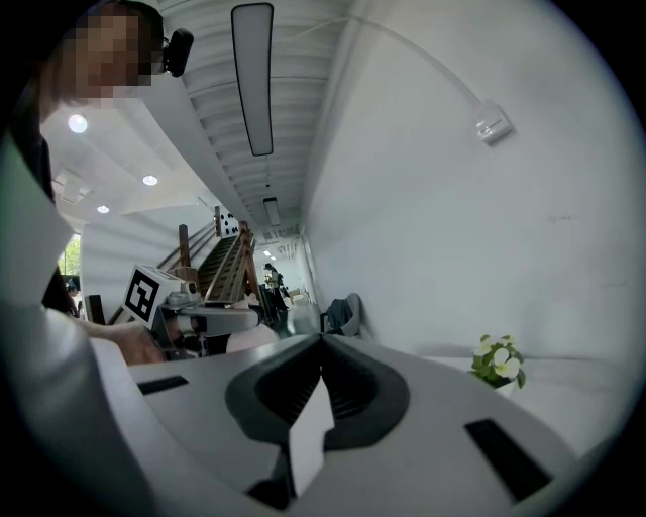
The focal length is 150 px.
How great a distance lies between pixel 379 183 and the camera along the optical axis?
0.722m

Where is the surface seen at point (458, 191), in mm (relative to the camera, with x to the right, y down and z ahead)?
(412, -206, 356)

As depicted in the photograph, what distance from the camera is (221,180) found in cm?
156.8

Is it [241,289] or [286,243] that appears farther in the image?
[286,243]

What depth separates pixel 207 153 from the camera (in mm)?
1149

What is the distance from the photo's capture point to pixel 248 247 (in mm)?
2884

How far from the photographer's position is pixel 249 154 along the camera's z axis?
1558 mm

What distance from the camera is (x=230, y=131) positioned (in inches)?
44.86

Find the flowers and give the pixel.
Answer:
[500, 360]

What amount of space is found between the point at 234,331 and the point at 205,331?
3.8cm

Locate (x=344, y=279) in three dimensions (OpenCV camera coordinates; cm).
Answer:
(20.9, 21.8, 156.5)

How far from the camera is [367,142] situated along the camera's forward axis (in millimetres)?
702

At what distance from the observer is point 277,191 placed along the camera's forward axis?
8.483 feet

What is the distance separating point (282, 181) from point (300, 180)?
312mm

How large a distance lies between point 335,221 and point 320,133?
0.925m

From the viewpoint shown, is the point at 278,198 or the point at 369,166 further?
the point at 278,198

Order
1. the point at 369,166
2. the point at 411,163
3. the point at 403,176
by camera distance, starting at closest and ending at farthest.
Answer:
1. the point at 411,163
2. the point at 403,176
3. the point at 369,166

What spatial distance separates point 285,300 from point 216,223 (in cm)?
365.7
